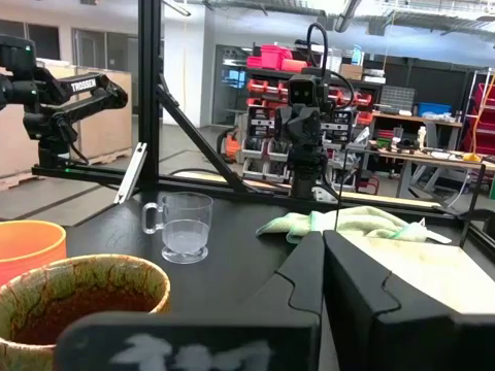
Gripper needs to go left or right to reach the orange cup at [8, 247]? left
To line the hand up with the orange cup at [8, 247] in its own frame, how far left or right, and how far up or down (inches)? 11.3 to the left, 4.5 down
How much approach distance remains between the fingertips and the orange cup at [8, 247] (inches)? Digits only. 7.4
